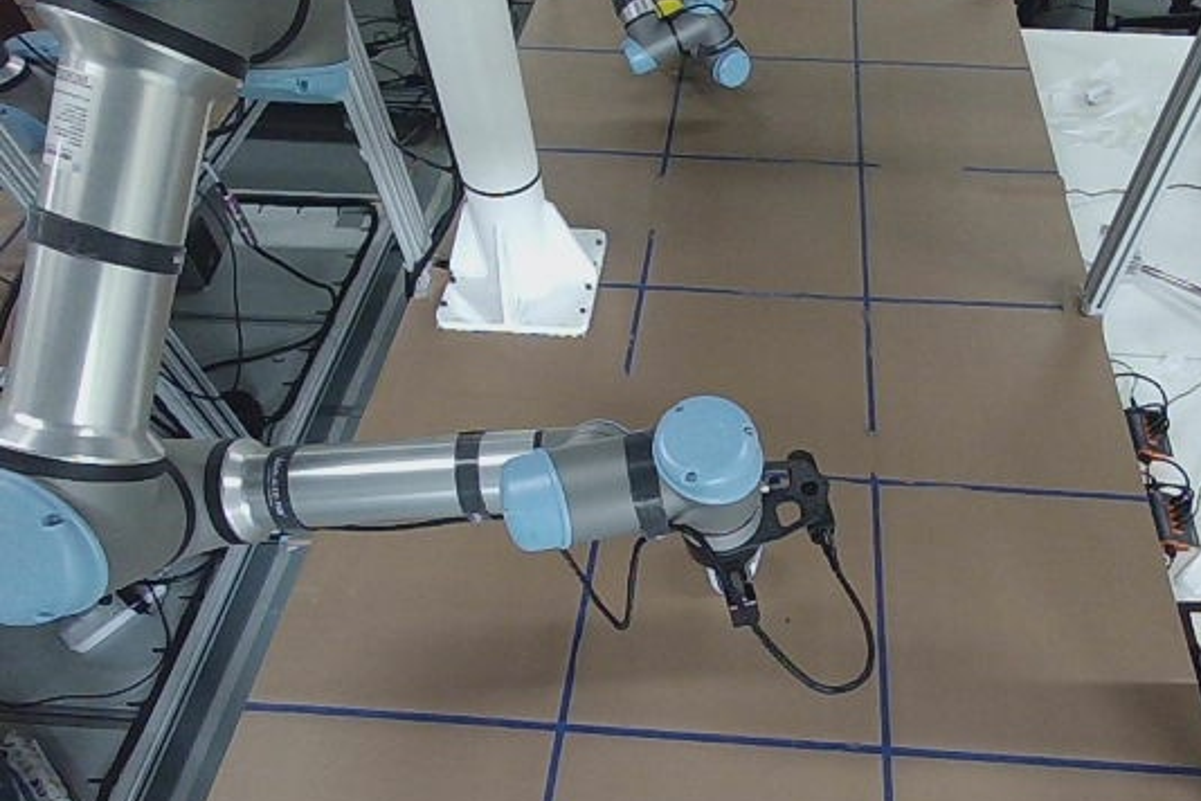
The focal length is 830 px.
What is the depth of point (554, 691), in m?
1.048
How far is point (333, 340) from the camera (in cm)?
243.1
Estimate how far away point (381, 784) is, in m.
0.984
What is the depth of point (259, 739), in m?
1.013
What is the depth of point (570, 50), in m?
1.969
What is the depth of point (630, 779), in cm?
98.6
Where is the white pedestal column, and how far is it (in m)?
(513, 264), 1.370 m
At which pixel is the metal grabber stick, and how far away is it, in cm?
(1199, 291), 163.1 cm
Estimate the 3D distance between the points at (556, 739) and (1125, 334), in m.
1.272
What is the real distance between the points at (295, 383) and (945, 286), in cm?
179.2
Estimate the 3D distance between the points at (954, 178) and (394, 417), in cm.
117.8
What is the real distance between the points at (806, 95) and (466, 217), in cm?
90.2
